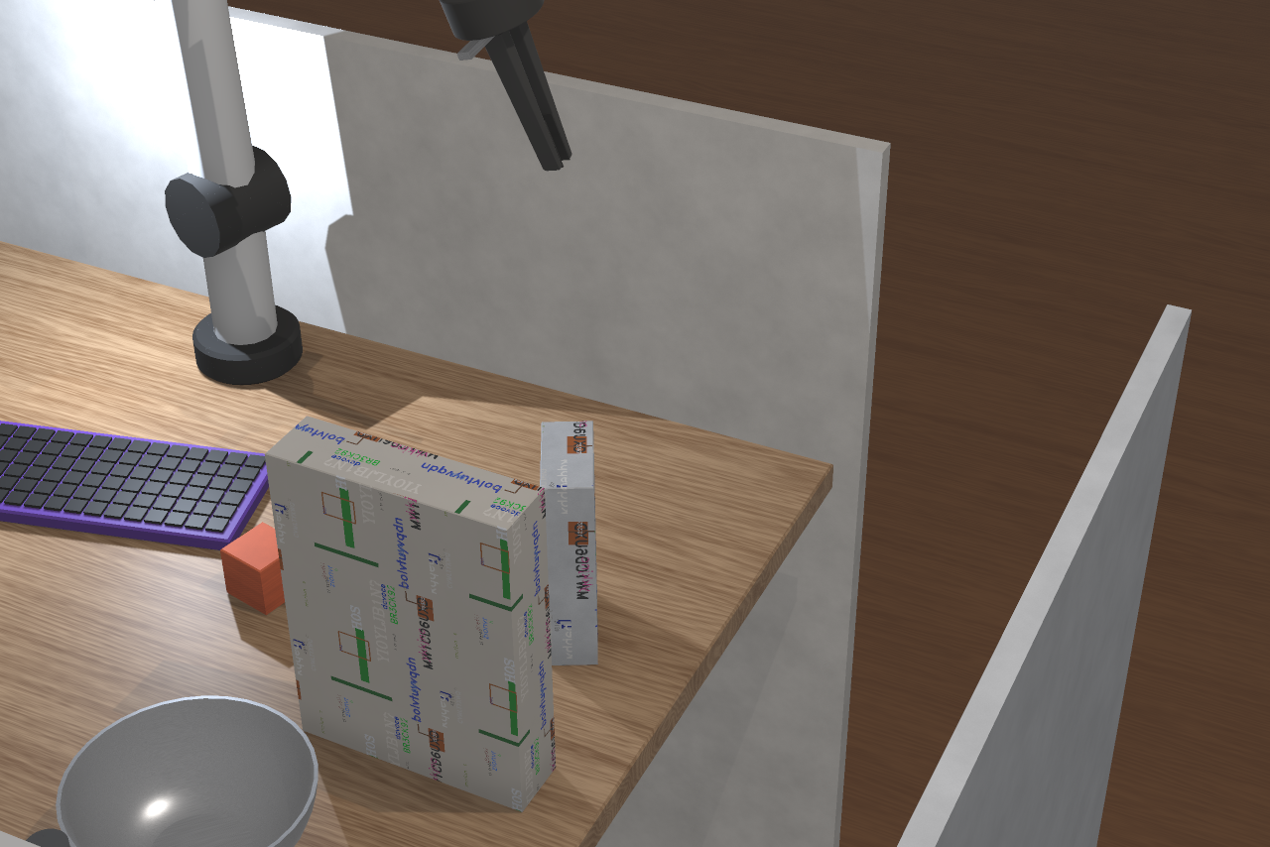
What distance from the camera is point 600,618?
1.709 m

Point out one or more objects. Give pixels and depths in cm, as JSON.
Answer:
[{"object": "keyboard", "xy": [128, 485], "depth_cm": 183.6}]

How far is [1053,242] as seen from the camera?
3.667m

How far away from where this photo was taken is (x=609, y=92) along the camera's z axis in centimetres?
184.1

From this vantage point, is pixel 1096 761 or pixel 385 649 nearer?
pixel 385 649

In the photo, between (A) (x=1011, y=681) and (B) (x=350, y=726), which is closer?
(A) (x=1011, y=681)

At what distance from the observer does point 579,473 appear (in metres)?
1.571

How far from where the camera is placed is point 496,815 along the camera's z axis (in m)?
1.526

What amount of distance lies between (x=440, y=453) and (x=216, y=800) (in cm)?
46.8

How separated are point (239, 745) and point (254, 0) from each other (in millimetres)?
3295

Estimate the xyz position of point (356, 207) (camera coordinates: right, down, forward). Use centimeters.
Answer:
(-27.8, -21.6, 204.2)

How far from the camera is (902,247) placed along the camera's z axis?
365.6 cm

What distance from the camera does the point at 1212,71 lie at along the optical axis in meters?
4.231

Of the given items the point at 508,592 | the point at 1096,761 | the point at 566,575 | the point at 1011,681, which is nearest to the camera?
the point at 1011,681

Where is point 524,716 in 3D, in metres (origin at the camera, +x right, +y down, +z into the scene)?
(-0.080, 0.213, 1.483)

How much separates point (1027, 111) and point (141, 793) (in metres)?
2.957

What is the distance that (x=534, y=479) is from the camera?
1867 mm

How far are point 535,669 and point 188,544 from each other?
449mm
